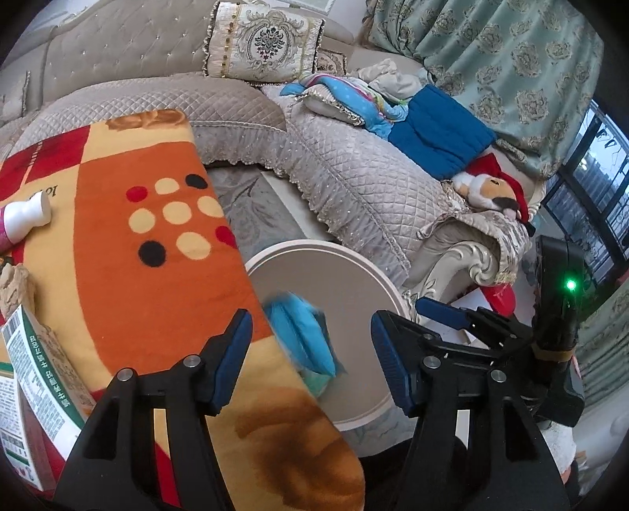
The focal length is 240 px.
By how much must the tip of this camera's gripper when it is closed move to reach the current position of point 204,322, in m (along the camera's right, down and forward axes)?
(-0.083, 0.016, 0.042)

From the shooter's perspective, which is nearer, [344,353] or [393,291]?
[393,291]

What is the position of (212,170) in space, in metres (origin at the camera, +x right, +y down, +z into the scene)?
(-0.473, -0.416, 1.047)

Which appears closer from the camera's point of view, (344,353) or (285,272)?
(285,272)

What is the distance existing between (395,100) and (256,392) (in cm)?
127.4

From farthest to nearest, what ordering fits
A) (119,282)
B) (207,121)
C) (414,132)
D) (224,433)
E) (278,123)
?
(278,123), (414,132), (207,121), (119,282), (224,433)

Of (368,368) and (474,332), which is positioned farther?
(368,368)

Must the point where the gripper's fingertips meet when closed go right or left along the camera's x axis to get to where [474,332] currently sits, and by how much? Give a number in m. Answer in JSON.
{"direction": "right", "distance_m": 0.146}

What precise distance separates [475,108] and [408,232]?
84.6 centimetres

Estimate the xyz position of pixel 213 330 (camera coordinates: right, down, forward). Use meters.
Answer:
(-0.076, 0.057, 0.171)

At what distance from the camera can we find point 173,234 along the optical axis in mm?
211

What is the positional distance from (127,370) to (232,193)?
1038 mm

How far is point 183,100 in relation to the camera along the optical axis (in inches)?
28.35

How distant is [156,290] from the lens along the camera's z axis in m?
0.17

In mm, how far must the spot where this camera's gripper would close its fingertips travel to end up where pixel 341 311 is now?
329

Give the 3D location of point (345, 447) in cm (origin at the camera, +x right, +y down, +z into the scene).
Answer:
(2.7, 14.8, 14.3)

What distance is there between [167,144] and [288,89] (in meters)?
1.08

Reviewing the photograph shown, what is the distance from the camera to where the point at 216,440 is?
0.12 meters

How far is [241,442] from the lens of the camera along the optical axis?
12.5 centimetres

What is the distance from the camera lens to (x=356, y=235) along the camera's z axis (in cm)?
79.0

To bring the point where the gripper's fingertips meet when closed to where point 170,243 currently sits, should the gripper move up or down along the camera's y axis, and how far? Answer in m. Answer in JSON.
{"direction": "up", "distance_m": 0.048}

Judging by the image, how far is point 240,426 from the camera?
0.13 m

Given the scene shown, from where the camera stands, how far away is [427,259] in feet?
2.08

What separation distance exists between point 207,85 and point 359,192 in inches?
33.59

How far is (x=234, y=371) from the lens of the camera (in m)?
0.09

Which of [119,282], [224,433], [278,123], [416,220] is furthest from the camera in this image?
[278,123]

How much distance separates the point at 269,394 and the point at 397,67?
4.674 feet
